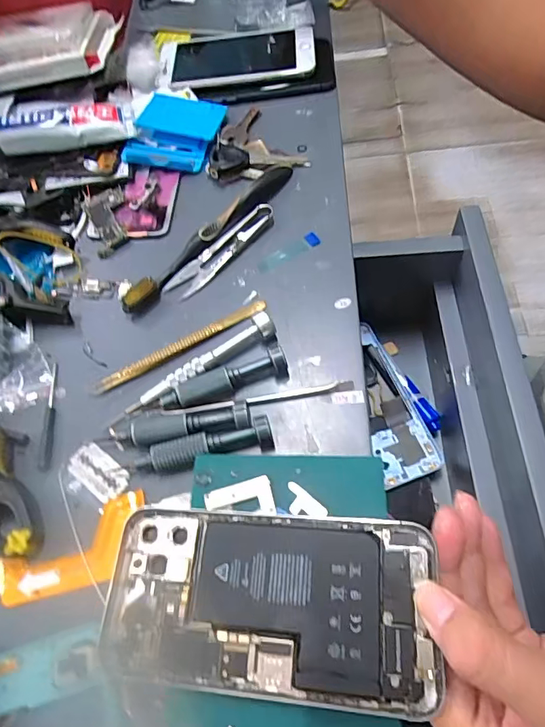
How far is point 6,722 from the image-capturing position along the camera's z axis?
23.4 cm

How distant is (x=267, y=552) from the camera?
23.5 cm

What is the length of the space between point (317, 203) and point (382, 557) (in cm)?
27.1

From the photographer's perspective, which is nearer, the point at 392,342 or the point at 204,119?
the point at 204,119

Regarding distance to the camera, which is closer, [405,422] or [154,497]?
[154,497]

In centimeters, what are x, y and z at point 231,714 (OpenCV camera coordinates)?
(-1.9, 15.9, 21.4)

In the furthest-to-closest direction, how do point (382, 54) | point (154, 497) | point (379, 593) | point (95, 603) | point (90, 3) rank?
1. point (382, 54)
2. point (90, 3)
3. point (154, 497)
4. point (95, 603)
5. point (379, 593)

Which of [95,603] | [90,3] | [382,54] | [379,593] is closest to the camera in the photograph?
[379,593]

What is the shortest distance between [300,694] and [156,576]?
89mm

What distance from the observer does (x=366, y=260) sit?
0.419 metres

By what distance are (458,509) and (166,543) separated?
154 mm

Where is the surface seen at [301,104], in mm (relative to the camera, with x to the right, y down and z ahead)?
(27, -241, 440)

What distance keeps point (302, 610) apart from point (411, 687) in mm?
55

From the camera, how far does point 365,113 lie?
158.4 centimetres

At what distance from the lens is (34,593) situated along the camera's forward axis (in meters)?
0.263

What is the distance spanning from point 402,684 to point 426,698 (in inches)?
0.42

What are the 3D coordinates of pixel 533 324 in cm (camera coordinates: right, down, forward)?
(60.8, -9.1, 109.7)

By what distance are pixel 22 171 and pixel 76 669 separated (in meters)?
0.392

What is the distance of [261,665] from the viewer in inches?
8.44

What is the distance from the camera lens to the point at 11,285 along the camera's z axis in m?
0.346

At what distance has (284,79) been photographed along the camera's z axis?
1.451 ft

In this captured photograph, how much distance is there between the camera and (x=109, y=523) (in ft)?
0.912
